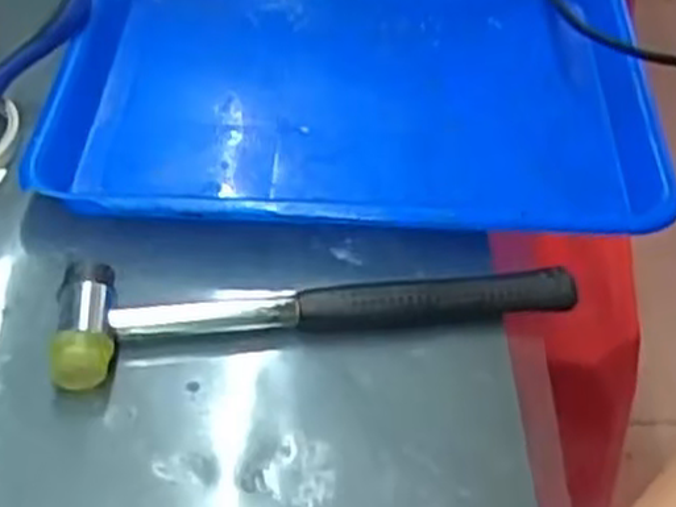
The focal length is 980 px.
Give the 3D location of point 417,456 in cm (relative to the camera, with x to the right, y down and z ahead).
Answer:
(3.4, 8.6, 42.1)

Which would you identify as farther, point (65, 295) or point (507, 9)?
point (507, 9)

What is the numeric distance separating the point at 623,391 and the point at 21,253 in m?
0.502

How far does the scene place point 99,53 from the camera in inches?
22.93

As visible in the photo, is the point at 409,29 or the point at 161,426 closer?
the point at 161,426

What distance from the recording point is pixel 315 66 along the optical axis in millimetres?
599

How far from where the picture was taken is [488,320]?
467 mm

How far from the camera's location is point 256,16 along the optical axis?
2.038 feet

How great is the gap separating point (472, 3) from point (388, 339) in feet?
0.885

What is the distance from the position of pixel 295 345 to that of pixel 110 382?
8.5cm

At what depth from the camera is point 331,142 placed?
54.0 centimetres

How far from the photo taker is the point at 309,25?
2.037 feet

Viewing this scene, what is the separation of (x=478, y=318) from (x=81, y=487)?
19.2cm

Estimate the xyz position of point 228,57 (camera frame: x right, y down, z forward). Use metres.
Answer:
(-0.066, -0.120, 0.593)

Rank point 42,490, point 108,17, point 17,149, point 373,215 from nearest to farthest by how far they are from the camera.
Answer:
point 42,490, point 373,215, point 17,149, point 108,17

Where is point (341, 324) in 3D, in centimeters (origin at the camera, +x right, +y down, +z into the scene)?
(0.2, 3.3, 46.2)

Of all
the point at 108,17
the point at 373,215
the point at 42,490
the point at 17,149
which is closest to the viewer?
the point at 42,490

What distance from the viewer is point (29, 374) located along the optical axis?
44.5 cm

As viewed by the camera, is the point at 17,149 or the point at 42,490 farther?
the point at 17,149

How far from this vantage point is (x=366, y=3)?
0.629 metres

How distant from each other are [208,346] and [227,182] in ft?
0.331

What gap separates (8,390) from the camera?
440 millimetres

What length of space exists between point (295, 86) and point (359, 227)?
0.133 m
